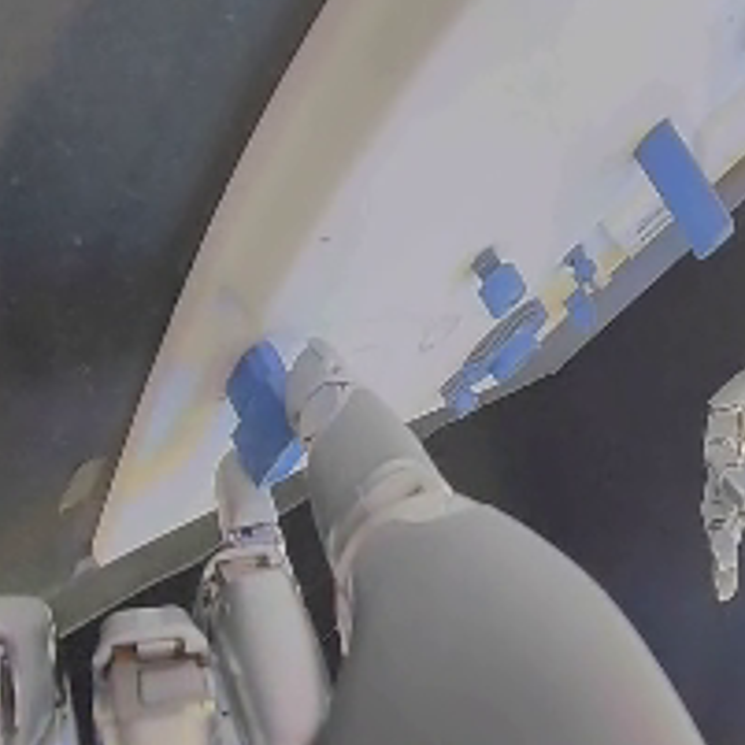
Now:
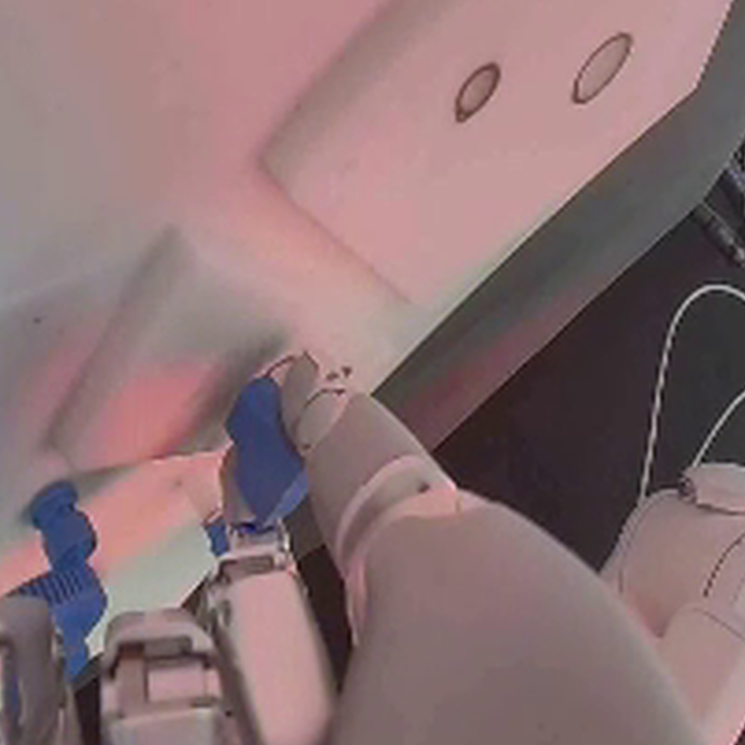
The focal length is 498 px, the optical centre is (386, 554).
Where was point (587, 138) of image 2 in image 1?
out of view
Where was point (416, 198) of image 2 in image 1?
[727, 139]
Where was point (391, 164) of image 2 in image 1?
[727, 130]
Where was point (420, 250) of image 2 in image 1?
[716, 158]
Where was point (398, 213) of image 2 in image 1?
[720, 145]
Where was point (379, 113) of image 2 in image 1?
[733, 116]
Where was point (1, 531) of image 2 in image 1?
[556, 254]
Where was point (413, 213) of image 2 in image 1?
[723, 144]
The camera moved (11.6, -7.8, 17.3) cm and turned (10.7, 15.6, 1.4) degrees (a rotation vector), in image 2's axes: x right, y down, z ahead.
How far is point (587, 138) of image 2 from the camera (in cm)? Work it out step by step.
Same point in image 1: out of view, so can't triangulate
Depth ≈ 14.0 cm
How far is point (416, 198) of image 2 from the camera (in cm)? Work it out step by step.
Same point in image 1: (727, 139)
Lens distortion: too large to triangulate
Depth ≈ 11.1 cm
